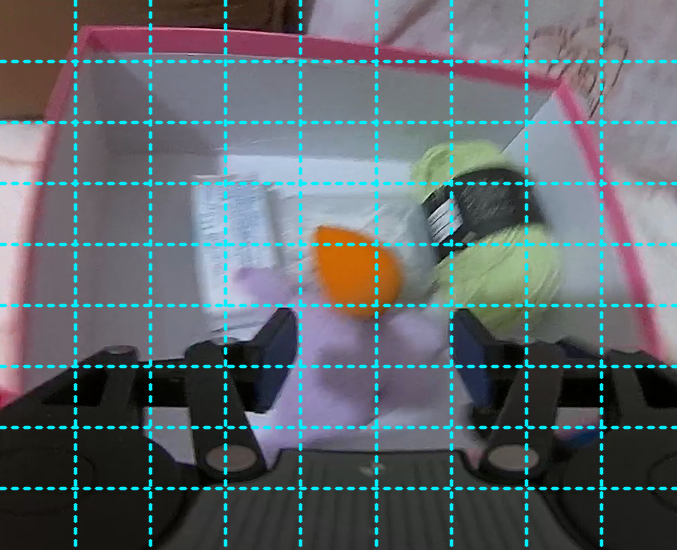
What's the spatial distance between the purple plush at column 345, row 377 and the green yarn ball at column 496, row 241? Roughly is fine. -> Roughly 11 cm in a straight line.
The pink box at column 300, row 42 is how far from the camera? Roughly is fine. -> Depth: 22 cm.
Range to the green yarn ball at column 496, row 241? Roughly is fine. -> Roughly 26 cm from the viewpoint.
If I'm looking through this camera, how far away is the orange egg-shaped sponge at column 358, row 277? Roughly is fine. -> Its depth is about 24 cm.
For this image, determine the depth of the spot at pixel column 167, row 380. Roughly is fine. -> Its depth is about 9 cm.
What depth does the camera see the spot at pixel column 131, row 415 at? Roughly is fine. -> 8 cm or so.
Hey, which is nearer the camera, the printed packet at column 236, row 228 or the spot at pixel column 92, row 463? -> That's the spot at pixel column 92, row 463.
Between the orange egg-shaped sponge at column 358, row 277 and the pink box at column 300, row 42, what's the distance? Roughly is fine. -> Approximately 12 cm.
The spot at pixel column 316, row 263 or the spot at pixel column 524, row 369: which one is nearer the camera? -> The spot at pixel column 524, row 369 is nearer.
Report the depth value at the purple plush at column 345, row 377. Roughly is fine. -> Roughly 25 cm from the viewpoint.
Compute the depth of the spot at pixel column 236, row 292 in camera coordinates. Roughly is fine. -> Roughly 26 cm.
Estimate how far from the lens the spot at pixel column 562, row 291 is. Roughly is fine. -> Looks like 29 cm.
